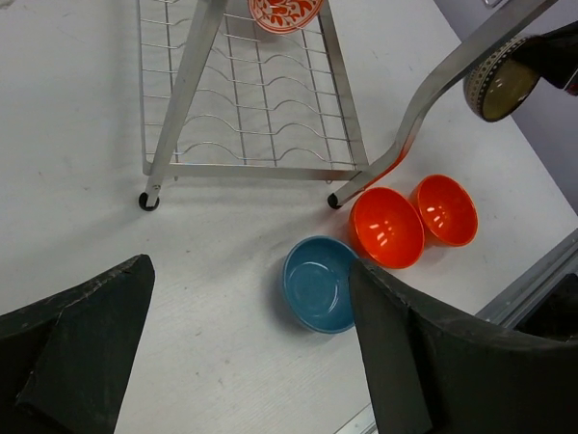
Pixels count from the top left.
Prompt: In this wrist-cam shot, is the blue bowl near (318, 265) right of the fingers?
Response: Yes.

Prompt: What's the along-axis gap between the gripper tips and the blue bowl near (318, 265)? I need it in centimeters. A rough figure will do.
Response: 19

